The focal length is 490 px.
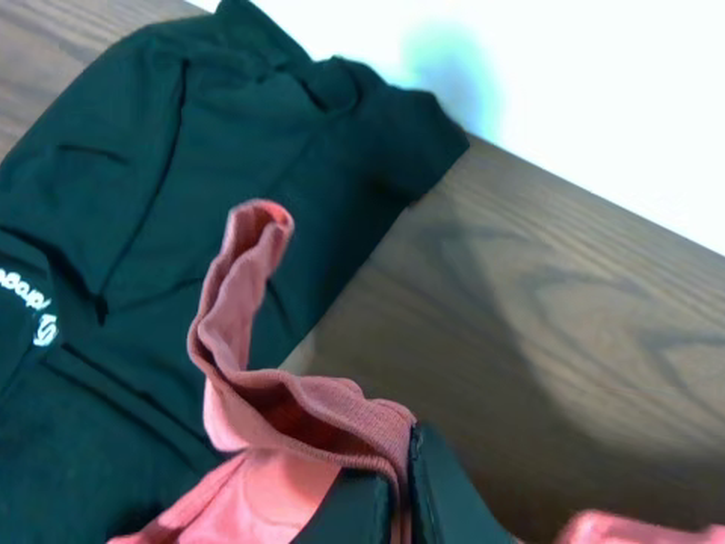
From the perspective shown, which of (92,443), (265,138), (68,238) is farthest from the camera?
(265,138)

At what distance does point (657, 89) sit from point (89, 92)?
37.7cm

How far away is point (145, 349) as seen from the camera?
0.321m

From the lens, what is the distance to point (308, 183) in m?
0.363

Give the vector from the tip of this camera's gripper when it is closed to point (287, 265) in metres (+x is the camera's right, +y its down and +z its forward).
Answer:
(-0.058, -0.039, 0.255)

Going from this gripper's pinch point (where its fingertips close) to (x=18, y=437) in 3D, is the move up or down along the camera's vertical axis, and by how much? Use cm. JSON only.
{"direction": "down", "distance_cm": 6.2}

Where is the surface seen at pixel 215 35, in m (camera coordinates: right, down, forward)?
(-0.109, -0.176, 0.374)

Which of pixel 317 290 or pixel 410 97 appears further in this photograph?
pixel 410 97

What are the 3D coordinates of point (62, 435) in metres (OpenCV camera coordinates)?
(-0.175, 0.096, 0.300)

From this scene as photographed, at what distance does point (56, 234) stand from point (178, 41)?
6.36 inches

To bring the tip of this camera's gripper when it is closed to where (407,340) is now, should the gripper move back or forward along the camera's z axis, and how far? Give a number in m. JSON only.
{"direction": "forward", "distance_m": 0.259}

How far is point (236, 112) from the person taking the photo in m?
0.357

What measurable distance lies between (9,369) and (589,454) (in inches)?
15.12

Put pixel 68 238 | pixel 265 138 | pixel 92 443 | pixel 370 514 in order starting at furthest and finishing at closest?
pixel 265 138
pixel 68 238
pixel 92 443
pixel 370 514

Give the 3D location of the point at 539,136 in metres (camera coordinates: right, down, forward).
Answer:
(0.137, -0.104, 0.369)

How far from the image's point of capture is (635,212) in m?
0.400

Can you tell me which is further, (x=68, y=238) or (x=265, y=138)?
(x=265, y=138)

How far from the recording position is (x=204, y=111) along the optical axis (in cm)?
36.1

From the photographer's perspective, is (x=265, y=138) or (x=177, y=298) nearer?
(x=177, y=298)

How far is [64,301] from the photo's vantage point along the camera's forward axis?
1.030ft

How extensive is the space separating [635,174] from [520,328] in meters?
0.147

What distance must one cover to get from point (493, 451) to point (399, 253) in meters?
0.158

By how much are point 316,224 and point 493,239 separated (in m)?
0.138

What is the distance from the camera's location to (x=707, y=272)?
1.294 ft

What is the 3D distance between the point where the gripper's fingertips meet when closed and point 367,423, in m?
0.009

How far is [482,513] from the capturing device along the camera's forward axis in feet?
0.193

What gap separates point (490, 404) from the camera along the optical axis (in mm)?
349
